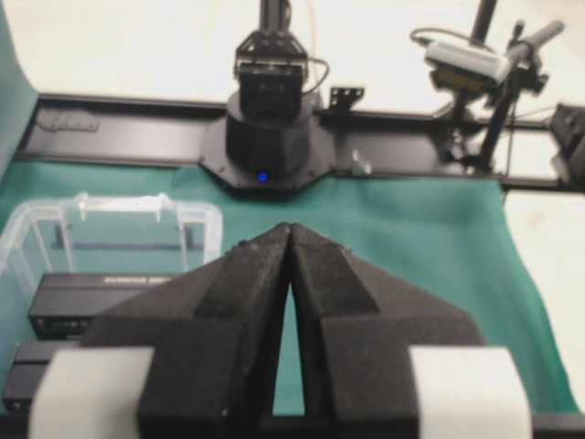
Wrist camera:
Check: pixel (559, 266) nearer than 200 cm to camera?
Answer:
yes
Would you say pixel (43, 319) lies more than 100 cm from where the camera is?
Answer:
no
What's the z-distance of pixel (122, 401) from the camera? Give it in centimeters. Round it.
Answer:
7
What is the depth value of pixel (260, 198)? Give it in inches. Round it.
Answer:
32
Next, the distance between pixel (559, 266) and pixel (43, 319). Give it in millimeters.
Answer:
944
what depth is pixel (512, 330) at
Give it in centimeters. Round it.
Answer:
68
